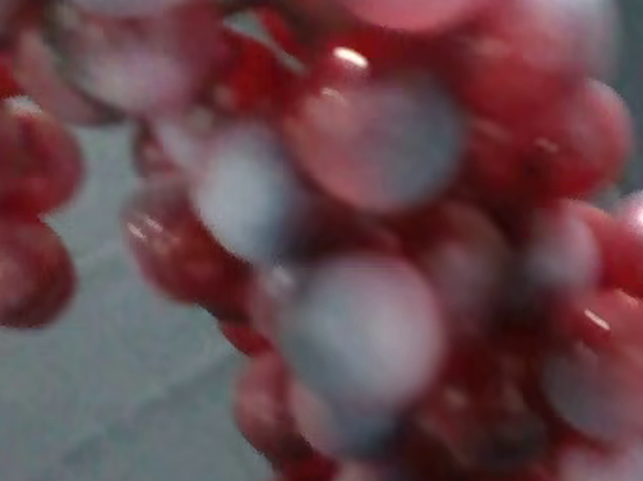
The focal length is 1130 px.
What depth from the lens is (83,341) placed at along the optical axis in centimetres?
47.9

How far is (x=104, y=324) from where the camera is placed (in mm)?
485

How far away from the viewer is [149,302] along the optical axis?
49.2 cm

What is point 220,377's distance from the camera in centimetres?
45.9

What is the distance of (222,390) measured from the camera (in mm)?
454

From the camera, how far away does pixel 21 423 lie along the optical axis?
1.483ft

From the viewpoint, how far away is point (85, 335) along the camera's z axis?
482mm

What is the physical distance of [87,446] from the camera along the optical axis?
441 millimetres

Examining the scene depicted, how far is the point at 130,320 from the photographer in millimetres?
485

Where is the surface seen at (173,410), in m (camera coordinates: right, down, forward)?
(-0.058, 0.067, 0.449)
